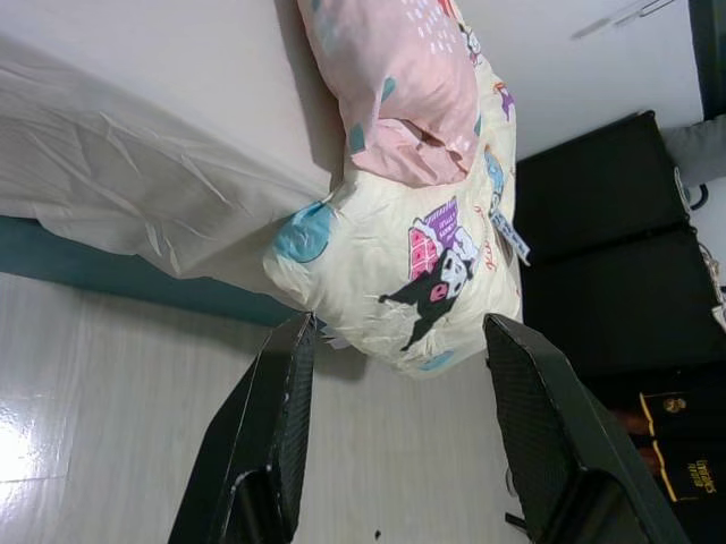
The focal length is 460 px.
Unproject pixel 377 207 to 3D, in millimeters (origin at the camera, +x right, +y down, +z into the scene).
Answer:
(12, -78, 607)

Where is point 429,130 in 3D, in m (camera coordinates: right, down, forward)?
(0.092, -0.206, 0.689)

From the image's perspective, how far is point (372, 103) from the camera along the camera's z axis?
0.53 m

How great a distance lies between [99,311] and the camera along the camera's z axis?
753 mm

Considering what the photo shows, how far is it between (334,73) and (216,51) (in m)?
0.14

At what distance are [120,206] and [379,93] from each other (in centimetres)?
32.4

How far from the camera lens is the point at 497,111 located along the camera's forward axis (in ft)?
4.09

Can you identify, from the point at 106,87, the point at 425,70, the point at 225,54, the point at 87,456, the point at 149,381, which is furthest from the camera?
the point at 149,381

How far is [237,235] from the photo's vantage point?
572 mm

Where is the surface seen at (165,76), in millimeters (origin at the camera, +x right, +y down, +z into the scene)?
(-195, -182, 430)

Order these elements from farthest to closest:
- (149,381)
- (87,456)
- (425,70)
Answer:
(149,381), (87,456), (425,70)

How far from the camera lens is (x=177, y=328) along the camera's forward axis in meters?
0.85

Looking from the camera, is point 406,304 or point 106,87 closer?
point 106,87

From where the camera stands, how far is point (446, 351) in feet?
3.18

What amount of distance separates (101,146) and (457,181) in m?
0.58

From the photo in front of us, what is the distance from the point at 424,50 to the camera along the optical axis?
0.59m

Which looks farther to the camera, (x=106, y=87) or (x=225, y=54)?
(x=225, y=54)

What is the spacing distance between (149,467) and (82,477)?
0.10 meters

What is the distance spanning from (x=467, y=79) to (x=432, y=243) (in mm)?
263

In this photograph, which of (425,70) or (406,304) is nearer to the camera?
(425,70)

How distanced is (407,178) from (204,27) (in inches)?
12.35

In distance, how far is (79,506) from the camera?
688mm

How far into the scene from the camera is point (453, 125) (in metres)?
0.72
